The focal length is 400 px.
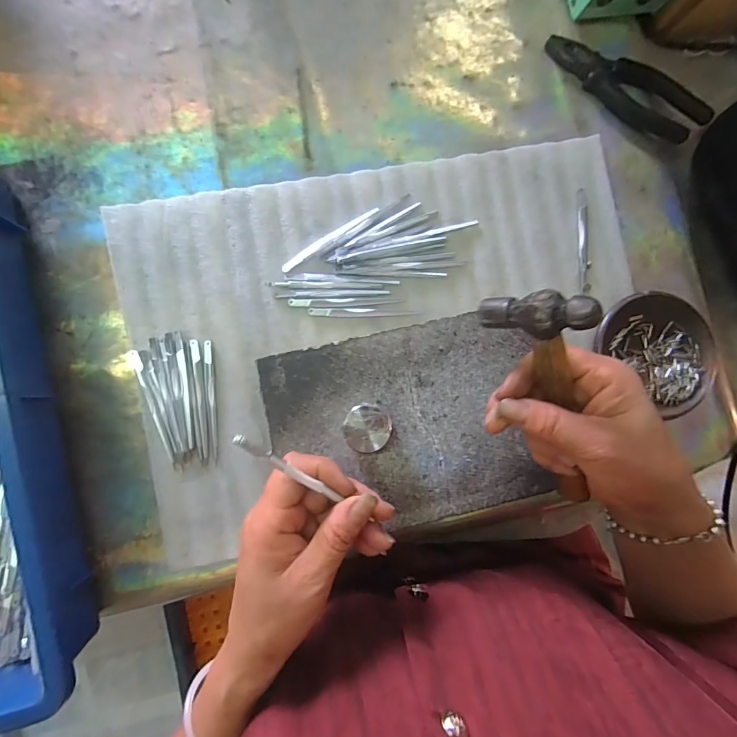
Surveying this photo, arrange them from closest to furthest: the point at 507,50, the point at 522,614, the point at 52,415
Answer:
the point at 522,614 → the point at 52,415 → the point at 507,50

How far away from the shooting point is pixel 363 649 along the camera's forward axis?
0.818 feet

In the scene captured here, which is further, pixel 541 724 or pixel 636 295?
pixel 636 295

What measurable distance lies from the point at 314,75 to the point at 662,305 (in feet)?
1.294

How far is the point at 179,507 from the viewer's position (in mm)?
349

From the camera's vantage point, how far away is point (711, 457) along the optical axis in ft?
1.292

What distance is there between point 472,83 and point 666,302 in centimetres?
28.0

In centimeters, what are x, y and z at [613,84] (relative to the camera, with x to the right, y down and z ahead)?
(23.7, -27.5, 39.0)

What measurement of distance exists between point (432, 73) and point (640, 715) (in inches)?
19.54

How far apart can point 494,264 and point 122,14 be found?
0.417 meters

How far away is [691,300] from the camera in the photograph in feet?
1.286

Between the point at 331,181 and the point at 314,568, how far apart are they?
0.320 meters

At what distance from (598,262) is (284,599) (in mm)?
383

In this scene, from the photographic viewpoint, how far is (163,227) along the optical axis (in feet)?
1.183

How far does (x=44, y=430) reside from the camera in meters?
0.308

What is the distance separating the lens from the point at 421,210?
375 mm

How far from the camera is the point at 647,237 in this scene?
0.389 metres

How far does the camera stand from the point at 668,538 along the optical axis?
250 mm

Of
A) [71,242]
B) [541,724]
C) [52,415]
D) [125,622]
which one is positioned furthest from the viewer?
[125,622]

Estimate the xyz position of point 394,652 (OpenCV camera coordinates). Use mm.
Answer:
(16, 171, 242)

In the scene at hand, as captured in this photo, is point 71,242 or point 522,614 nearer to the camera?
point 522,614

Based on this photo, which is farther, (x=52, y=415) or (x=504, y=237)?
(x=504, y=237)

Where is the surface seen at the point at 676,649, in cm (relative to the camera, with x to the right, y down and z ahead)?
(18.9, 17.3, 24.8)
